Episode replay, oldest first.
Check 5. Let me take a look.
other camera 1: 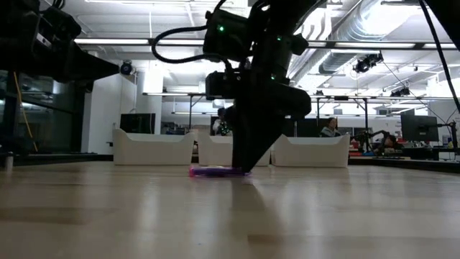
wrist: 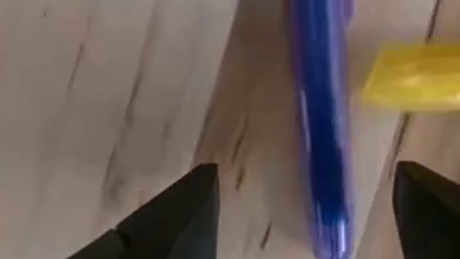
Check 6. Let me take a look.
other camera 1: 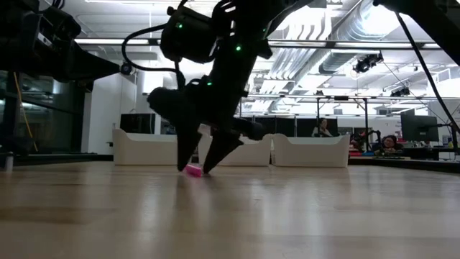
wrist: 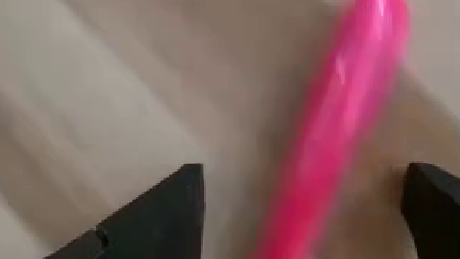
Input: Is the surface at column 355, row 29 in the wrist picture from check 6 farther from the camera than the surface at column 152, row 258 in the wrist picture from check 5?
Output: yep
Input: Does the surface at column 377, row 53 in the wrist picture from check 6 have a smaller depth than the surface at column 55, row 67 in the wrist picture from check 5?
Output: yep
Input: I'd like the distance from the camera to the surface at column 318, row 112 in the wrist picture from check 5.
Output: approx. 109 mm
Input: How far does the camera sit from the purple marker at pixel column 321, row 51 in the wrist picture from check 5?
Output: approx. 107 mm
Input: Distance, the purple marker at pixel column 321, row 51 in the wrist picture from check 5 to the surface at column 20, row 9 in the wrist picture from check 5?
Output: approx. 69 mm
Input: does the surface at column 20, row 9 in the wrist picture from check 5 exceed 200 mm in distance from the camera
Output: nope
